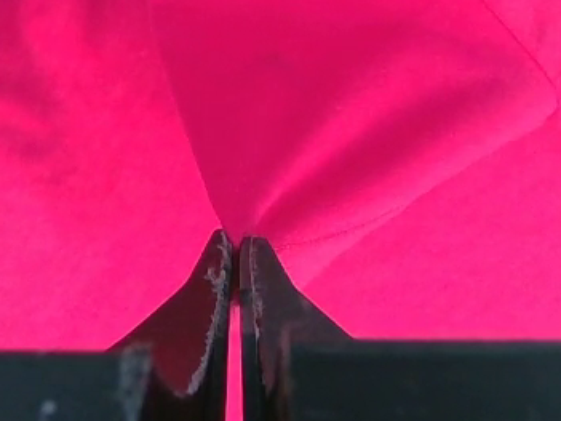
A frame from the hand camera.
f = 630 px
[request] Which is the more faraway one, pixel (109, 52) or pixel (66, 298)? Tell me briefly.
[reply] Pixel (66, 298).
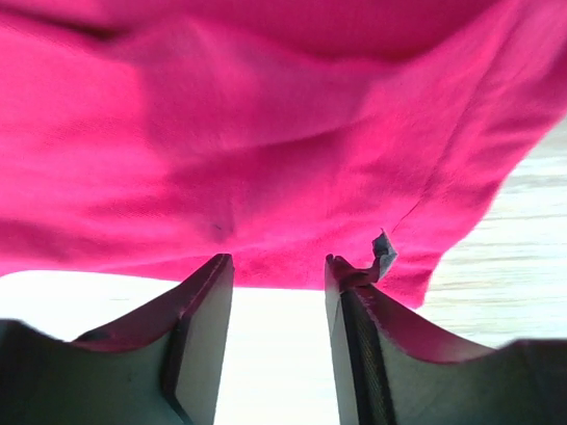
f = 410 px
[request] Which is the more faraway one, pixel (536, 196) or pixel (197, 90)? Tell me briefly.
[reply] Pixel (536, 196).
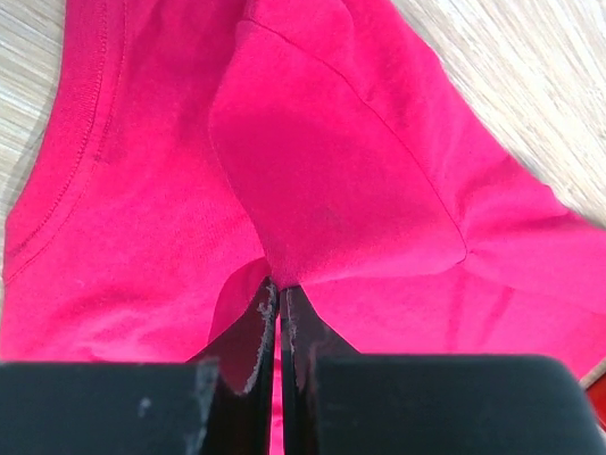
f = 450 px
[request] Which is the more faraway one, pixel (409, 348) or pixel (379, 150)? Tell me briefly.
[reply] Pixel (409, 348).
